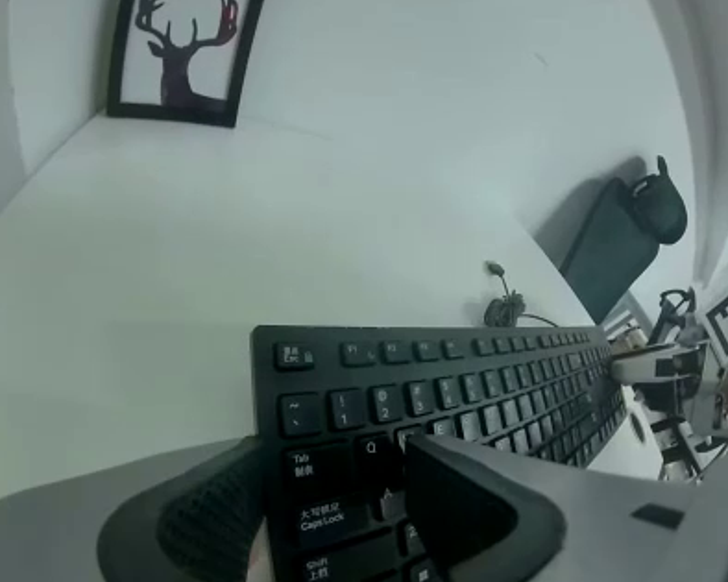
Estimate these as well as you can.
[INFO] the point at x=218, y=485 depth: 56 millimeters
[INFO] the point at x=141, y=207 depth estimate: 159 millimeters
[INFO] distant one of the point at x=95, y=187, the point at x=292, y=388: The point at x=95, y=187
